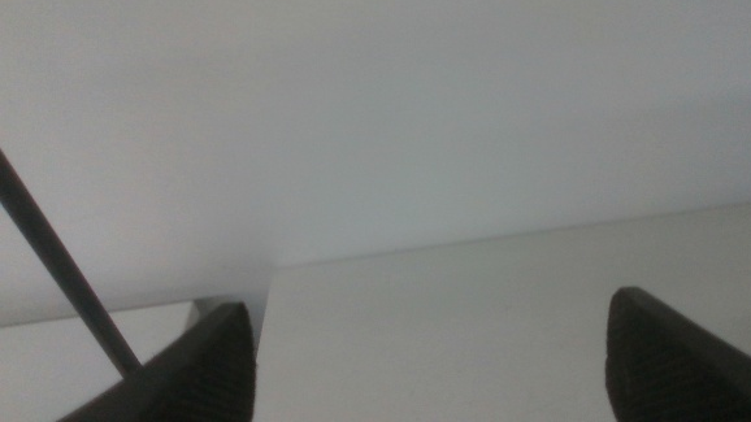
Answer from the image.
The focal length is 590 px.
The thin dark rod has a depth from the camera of 0.365 m.
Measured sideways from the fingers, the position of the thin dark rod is 0.249 m left.
